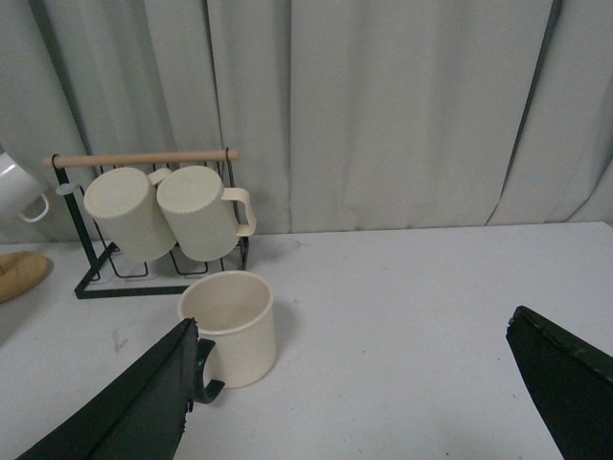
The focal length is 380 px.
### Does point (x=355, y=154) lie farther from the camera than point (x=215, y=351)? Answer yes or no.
Yes.

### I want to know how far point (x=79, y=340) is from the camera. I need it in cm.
~44.8 centimeters.

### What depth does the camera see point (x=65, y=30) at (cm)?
~45.7 centimeters.

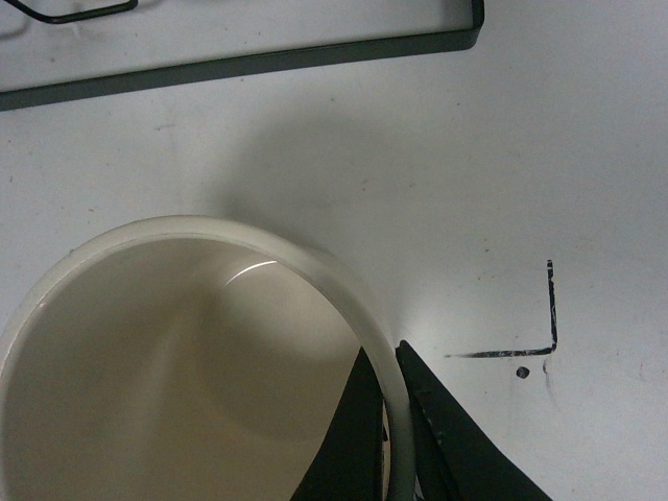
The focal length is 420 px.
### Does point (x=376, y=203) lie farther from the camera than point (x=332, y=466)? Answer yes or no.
Yes.

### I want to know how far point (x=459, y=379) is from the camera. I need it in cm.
~16.3 centimeters.

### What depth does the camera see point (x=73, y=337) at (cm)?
~10.2 centimeters.

